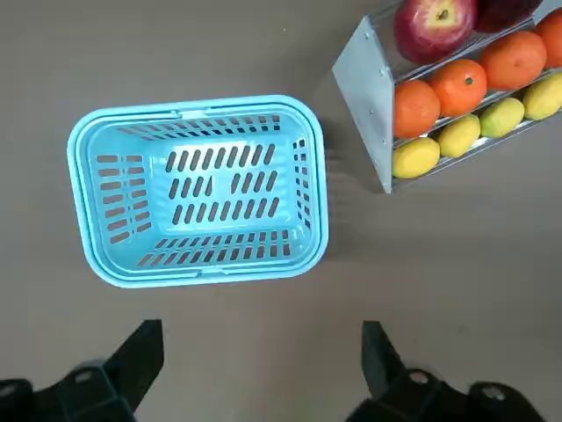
(1) A helper must lay a rope straight from the camera to one object. Which requires the shortest rope, the apple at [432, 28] or the green fruit at [461, 134]? Answer in JSON.
Solution: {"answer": "the apple"}
(2) Turn the image a quarter turn anticlockwise: which of the apple or the green fruit at [461, 134] is then nearer the right-hand edge? Answer in JSON.
Solution: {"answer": "the green fruit"}
(3) If only the left half of the picture were blacked out, would the apple be mostly blacked out too? Answer in JSON.
Solution: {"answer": "no"}
(4) Using screen coordinates where y increases downward, is the dy needed to move a cursor from the apple to the green fruit at [461, 134] negative or positive? Answer in JSON.
Solution: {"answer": "positive"}
(5) Switching sharp focus from the apple to the green fruit at [461, 134], should the focus distance move farther or nearer? Answer in JSON.
Solution: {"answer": "farther"}
